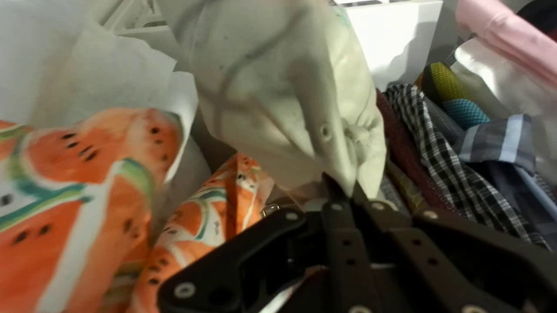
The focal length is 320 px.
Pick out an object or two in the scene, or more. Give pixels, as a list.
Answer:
- cap (279, 86)

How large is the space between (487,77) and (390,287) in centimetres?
40.2

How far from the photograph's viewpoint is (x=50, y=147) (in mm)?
159

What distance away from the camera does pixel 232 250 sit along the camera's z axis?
10.1 centimetres

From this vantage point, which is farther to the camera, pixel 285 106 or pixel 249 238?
pixel 285 106

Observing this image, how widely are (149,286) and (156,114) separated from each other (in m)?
0.099

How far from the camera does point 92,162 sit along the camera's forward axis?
149mm

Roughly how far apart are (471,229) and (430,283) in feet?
0.144

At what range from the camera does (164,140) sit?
0.186 m

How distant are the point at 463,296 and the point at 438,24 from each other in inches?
21.38

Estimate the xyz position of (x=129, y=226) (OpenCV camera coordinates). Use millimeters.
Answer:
(-69, 31, 145)

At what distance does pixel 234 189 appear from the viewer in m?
0.345

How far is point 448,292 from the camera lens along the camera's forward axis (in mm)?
75

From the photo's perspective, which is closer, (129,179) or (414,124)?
(129,179)

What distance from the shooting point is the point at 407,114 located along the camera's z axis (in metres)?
0.389

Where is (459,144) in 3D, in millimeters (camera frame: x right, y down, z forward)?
(184, -14, 329)

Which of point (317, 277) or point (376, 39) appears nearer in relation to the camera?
point (317, 277)

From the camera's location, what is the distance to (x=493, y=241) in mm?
104
